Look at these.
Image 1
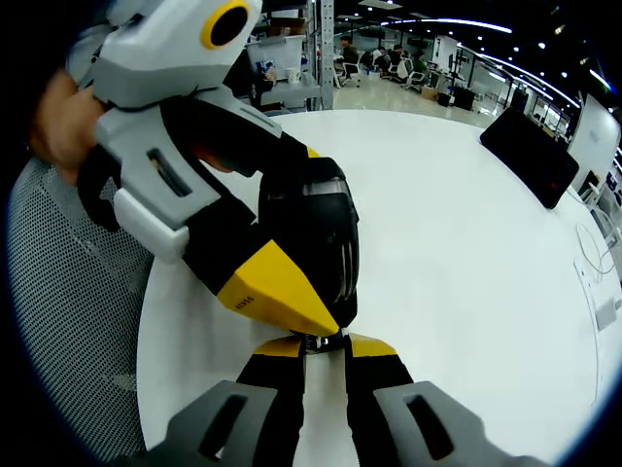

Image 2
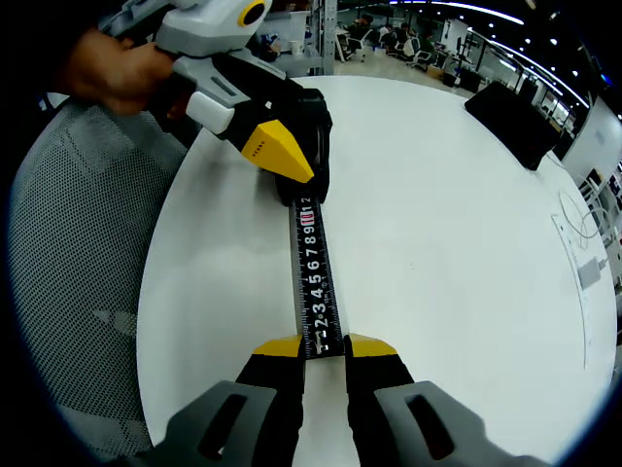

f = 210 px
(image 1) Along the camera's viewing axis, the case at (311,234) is 0.082 m out.
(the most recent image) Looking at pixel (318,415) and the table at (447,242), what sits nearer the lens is pixel (318,415).
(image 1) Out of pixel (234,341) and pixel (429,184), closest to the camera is pixel (234,341).
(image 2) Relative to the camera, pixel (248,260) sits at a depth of 0.154 m.
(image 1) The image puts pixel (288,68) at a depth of 0.748 m.
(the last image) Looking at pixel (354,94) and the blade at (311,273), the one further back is pixel (354,94).
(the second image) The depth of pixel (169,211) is 0.182 m.
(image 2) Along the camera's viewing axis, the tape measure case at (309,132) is 0.133 m out.
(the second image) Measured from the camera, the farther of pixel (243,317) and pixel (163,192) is pixel (163,192).
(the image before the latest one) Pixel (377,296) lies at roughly 0.141 m from the camera.
